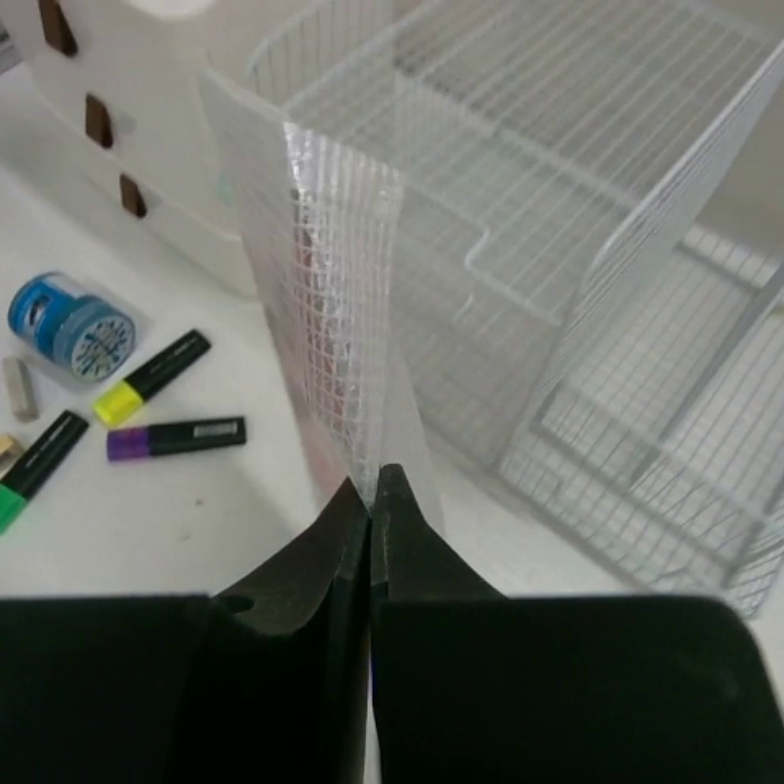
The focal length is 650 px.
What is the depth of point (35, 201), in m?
0.62
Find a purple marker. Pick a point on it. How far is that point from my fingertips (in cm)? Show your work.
Where the fingertips would meet: pixel (379, 480), depth ≈ 14.9 cm
Purple marker: pixel (200, 433), depth ≈ 49.5 cm
Forward = object depth − fingertip depth = 49.5 − 14.9 = 34.6 cm
Right of the fingertips ≈ -15.0 cm
Down from the fingertips ≈ 0.9 cm
Straight-line distance = √(forward² + right² + down²) = √(34.6² + (-15.0)² + 0.9²) = 37.7 cm
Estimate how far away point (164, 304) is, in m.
0.57
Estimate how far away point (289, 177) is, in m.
0.12
